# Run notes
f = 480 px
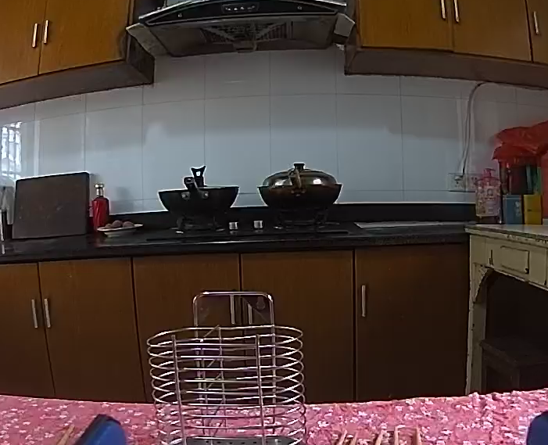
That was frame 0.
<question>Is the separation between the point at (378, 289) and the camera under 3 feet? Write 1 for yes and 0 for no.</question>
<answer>0</answer>
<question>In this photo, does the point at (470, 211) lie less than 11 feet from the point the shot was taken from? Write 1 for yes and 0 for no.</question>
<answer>1</answer>
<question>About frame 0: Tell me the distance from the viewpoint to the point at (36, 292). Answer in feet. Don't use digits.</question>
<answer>five feet</answer>
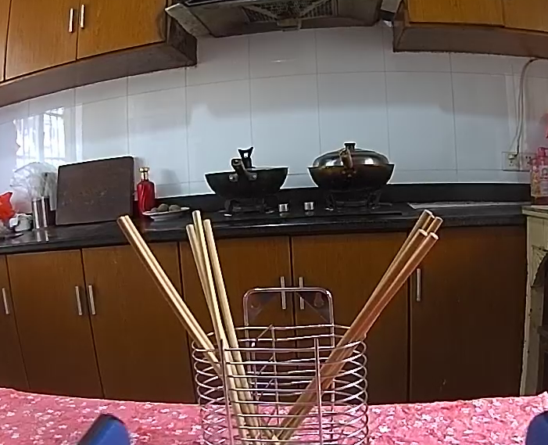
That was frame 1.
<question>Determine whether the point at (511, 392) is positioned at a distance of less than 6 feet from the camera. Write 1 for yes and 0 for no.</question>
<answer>1</answer>
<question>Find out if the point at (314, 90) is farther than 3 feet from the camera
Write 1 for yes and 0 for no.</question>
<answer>1</answer>
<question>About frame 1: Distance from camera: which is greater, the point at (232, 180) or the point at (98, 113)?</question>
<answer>the point at (98, 113)</answer>
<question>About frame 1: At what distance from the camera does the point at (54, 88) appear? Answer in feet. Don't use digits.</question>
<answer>seven feet</answer>
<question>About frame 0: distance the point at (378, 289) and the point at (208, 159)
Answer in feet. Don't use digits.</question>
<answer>three feet</answer>
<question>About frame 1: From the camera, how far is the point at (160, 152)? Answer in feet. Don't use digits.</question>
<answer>seven feet</answer>
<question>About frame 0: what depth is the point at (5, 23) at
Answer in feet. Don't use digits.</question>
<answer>six feet</answer>
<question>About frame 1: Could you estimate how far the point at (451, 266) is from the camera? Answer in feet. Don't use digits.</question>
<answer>five feet</answer>
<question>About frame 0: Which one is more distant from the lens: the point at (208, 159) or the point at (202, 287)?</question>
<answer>the point at (208, 159)</answer>
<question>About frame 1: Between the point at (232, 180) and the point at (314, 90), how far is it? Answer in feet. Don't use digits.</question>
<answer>two feet</answer>
